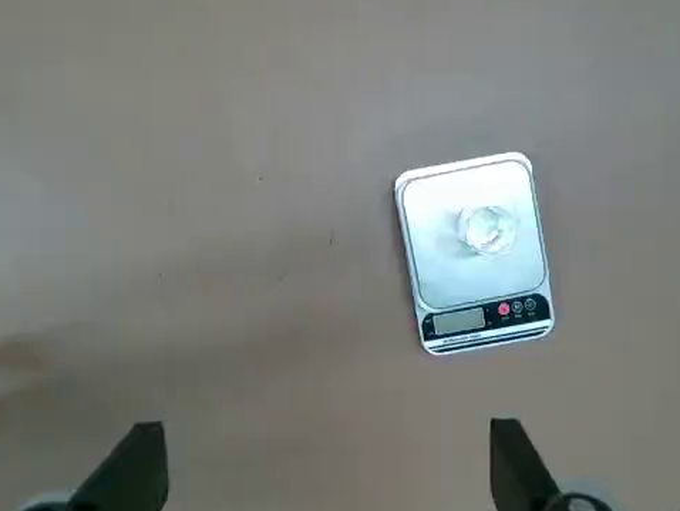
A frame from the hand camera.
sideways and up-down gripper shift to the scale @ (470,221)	Right: 117 mm / up: 16 mm.
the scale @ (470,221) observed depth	570 mm.
